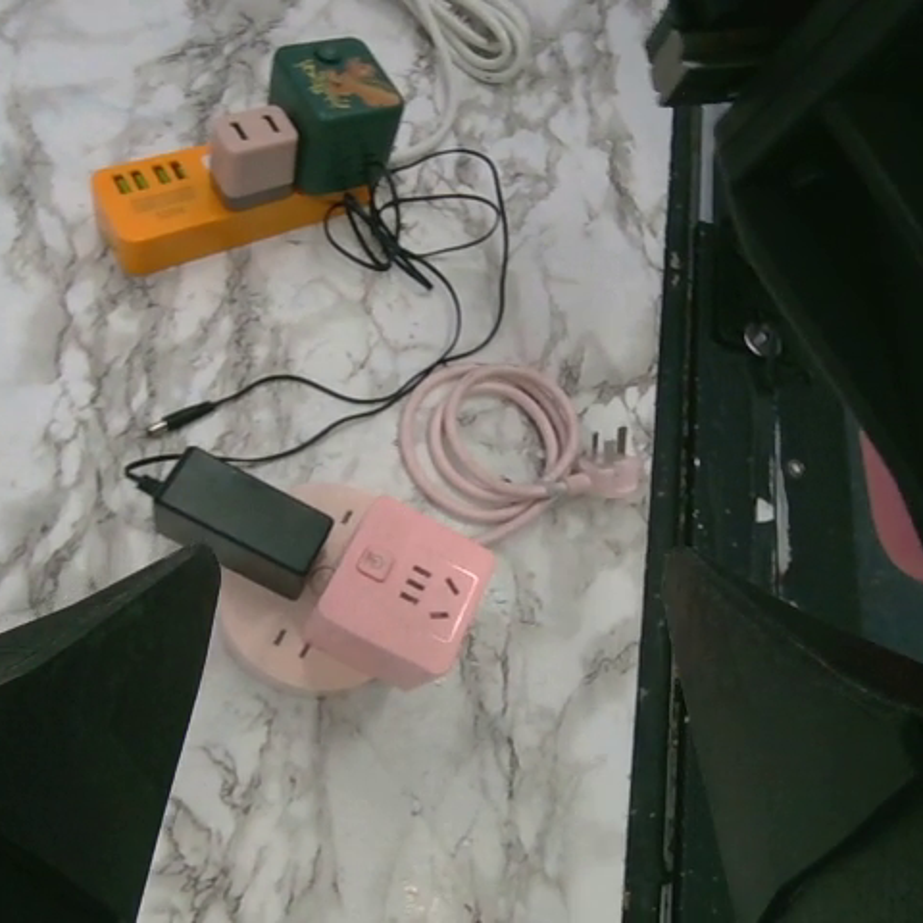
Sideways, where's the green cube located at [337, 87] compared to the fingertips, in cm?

6.4 centimetres left

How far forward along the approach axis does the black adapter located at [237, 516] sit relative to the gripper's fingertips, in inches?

4.2 inches

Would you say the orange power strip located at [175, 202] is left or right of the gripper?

Left

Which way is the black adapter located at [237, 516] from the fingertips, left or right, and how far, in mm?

91 millimetres left

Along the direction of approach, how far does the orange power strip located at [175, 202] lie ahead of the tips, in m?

0.292 metres

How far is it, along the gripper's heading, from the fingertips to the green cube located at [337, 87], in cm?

32.4 centimetres

